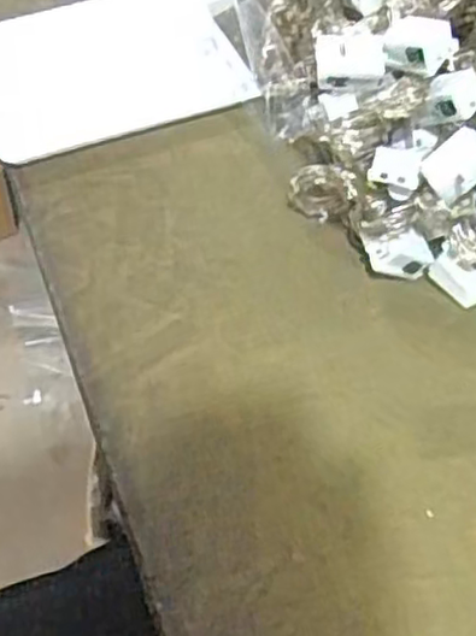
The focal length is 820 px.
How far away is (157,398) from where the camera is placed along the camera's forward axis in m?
0.304

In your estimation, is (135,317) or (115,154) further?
(115,154)

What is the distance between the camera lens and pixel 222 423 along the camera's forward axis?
0.986 ft

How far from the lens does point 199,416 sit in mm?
302

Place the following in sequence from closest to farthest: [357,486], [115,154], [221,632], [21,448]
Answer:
[221,632] < [357,486] < [115,154] < [21,448]

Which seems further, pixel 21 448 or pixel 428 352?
pixel 21 448

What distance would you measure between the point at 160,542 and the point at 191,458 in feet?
0.102

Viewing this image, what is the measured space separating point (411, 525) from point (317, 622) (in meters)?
0.047

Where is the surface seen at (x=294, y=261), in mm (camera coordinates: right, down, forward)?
(24, -24, 346)

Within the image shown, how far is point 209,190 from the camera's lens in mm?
363

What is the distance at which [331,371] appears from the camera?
0.318 m

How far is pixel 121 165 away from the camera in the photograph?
364mm

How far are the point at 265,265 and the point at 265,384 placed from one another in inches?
2.26

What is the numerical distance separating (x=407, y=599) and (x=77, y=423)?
0.803 m

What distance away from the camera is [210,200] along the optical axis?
0.360 metres

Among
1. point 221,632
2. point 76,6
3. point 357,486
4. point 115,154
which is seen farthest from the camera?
point 76,6

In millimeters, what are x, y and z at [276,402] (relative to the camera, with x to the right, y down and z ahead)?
(14, 31, 308)

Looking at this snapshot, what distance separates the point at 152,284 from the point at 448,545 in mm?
146

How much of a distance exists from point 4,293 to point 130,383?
89.4 centimetres

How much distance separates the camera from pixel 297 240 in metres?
0.352

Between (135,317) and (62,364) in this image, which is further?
(62,364)

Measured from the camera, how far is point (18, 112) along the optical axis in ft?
1.226

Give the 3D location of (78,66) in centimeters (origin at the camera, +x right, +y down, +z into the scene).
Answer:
(-7.8, -12.2, 39.0)
